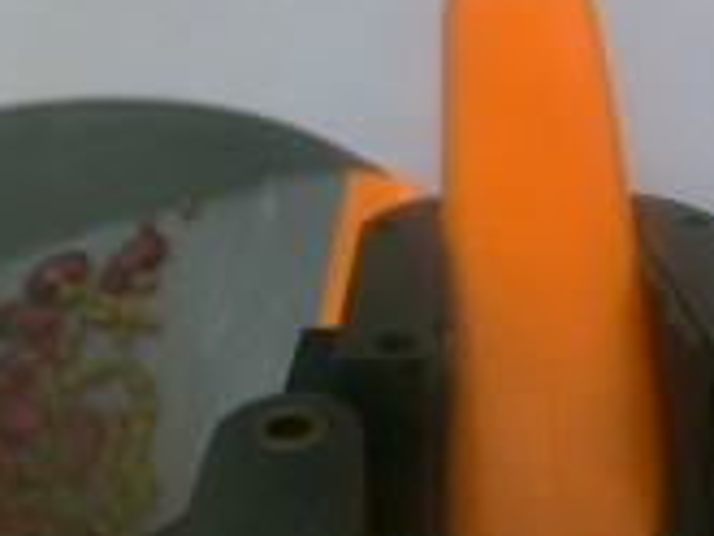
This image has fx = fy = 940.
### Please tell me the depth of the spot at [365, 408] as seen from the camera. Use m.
roughly 0.079 m

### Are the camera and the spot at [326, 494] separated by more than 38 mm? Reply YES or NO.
YES

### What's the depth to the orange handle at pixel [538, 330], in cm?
roughly 9.2 cm

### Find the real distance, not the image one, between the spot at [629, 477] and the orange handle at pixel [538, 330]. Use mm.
roughly 17 mm

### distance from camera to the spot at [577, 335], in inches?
roughly 3.6 in

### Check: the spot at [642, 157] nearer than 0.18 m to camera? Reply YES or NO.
NO

